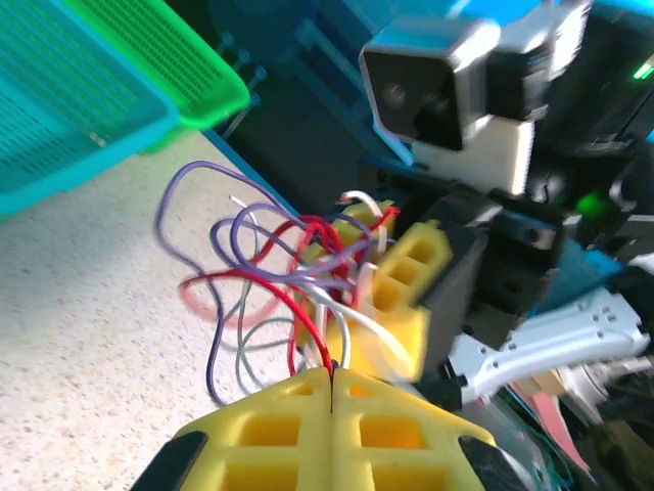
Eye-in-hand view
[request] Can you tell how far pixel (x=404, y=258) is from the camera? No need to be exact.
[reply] 6 inches.
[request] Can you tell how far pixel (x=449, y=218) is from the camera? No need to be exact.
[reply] 6 inches.
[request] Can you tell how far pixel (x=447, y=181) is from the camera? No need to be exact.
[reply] 7 inches.
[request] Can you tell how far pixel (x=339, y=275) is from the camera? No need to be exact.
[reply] 5 inches.
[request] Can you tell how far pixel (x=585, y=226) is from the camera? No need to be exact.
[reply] 9 inches.
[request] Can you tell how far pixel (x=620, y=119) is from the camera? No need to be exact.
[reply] 7 inches.
